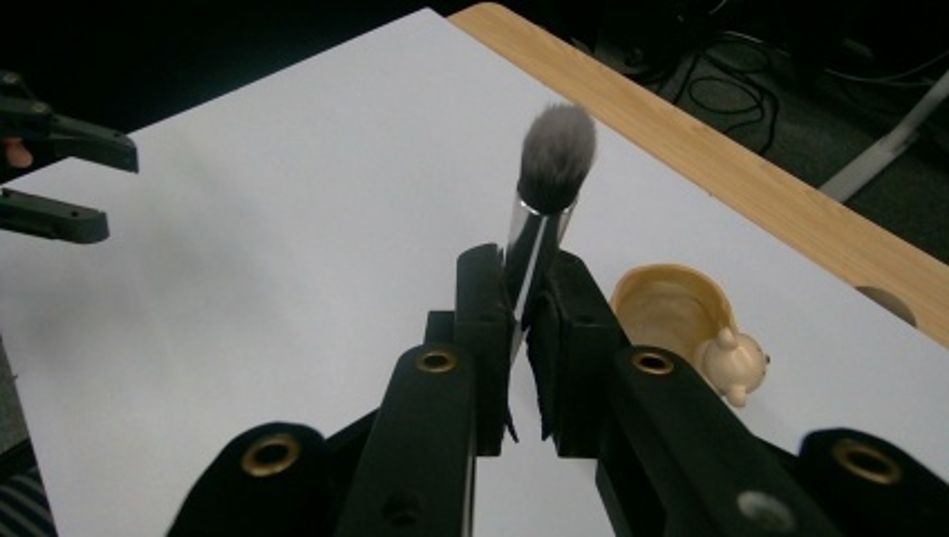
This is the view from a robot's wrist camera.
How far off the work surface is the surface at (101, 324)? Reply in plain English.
Relative to the work surface, the height of the surface at (101, 324) is 0.0 inches.
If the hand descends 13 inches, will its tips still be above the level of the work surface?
No.
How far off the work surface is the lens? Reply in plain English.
The lens's height over the work surface is 12.0 inches.
